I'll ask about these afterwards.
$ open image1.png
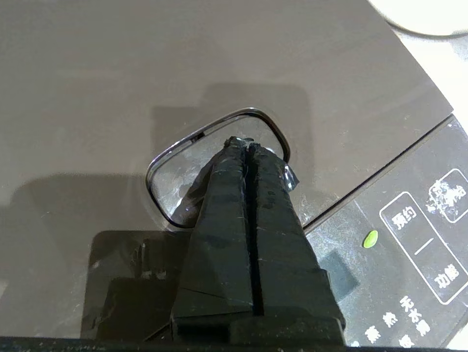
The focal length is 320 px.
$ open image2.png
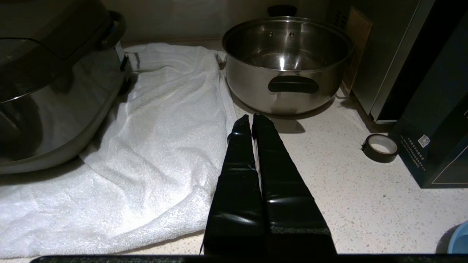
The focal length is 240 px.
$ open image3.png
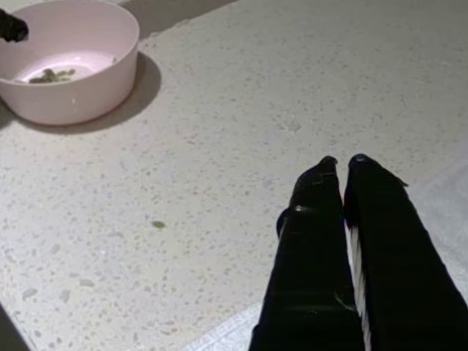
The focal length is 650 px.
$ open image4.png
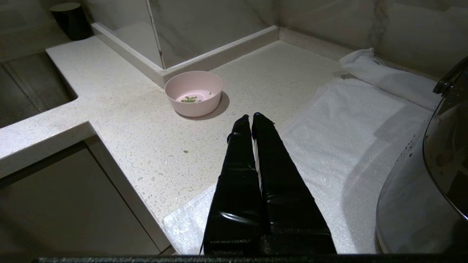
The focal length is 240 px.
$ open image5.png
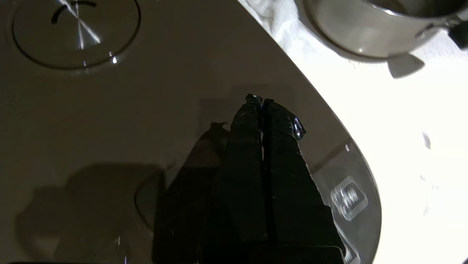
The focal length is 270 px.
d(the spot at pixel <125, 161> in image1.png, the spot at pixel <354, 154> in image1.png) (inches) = 5
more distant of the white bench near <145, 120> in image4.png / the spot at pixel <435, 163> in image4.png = white bench near <145, 120> in image4.png
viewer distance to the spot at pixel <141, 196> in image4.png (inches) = 14
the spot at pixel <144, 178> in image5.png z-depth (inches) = 6
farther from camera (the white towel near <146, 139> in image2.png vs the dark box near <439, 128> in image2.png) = white towel
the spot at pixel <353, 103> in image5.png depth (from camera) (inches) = 18
